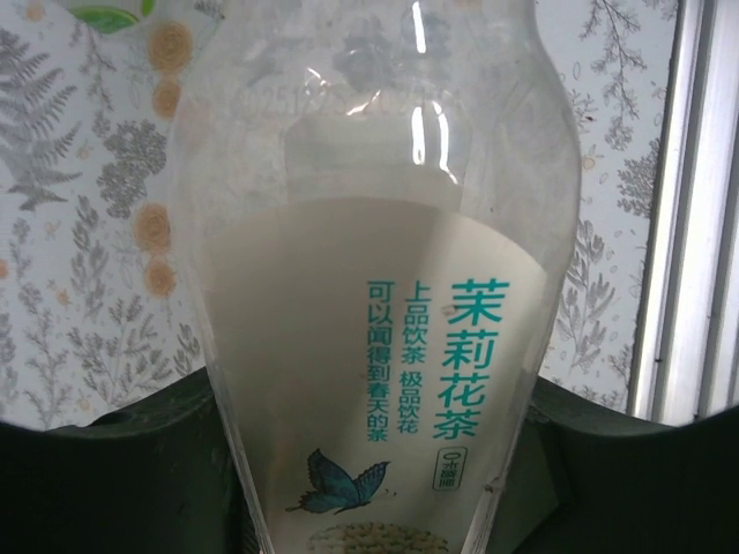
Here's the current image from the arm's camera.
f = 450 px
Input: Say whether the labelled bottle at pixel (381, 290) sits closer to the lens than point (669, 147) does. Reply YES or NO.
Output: YES
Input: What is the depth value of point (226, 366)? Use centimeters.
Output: 6.9 cm from the camera.
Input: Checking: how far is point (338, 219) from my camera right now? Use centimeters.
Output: Roughly 5.5 cm from the viewpoint.
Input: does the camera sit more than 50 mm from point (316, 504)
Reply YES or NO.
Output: YES
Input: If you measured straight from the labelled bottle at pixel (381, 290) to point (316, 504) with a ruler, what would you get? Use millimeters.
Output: Straight line: 42 mm.
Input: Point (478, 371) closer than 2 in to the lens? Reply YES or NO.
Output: NO
